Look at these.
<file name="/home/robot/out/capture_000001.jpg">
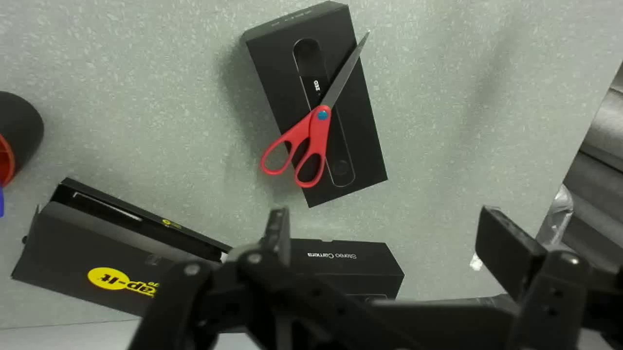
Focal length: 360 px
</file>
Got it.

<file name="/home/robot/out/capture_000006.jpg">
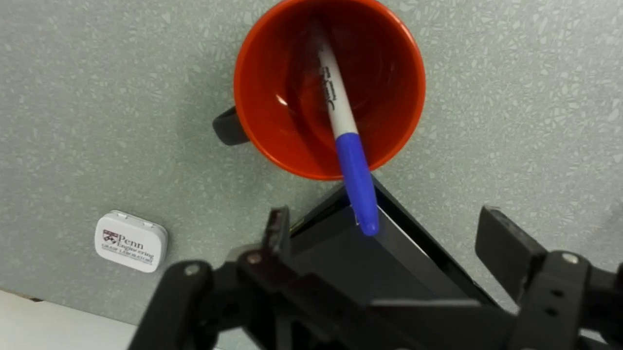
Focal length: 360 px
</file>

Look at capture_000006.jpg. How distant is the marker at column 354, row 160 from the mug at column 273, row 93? ~8.0 centimetres.
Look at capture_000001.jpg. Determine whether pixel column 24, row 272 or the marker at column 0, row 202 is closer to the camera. The marker at column 0, row 202.
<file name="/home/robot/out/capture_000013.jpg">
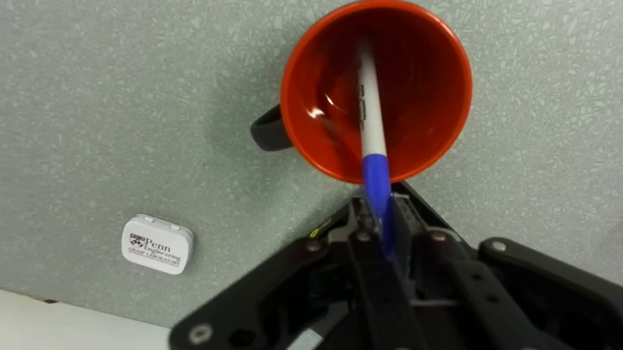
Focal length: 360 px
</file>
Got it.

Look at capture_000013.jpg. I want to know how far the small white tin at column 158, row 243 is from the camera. ~31.4 centimetres.
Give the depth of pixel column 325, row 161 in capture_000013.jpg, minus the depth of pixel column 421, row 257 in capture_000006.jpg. -4.4 centimetres.
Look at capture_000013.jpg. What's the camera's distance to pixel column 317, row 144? ~19.9 centimetres.
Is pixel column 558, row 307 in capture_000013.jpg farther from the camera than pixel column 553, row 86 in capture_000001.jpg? Nope.
